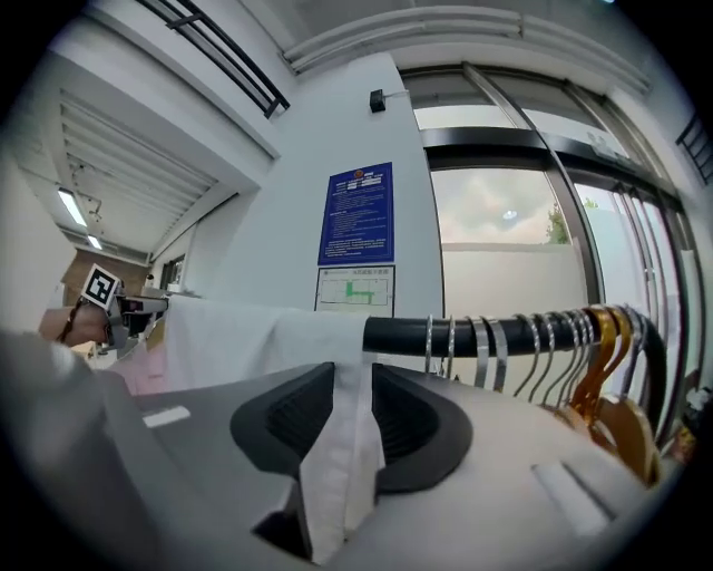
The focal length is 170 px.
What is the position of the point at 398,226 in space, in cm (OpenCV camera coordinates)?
(14.7, -19.1, 55.6)

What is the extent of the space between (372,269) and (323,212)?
1.157 feet

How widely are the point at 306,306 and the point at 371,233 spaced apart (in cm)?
36.7

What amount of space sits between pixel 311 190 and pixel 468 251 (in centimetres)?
84.4

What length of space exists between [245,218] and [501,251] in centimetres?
153.8

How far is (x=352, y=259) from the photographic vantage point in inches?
23.56

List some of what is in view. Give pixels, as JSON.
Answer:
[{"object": "rail", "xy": [401, 331]}]

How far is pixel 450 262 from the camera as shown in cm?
77.2

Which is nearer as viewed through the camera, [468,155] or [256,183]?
[468,155]

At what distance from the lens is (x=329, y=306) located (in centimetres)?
60.0

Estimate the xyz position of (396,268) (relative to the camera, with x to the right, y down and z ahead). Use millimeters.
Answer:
(131, -45, 535)

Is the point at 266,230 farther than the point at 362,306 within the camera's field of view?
Yes

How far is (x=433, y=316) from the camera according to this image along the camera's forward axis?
0.471 m

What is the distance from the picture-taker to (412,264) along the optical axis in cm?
51.8

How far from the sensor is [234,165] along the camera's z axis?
0.786 metres

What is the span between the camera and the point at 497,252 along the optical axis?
2.261 feet

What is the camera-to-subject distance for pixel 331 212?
67.8 cm
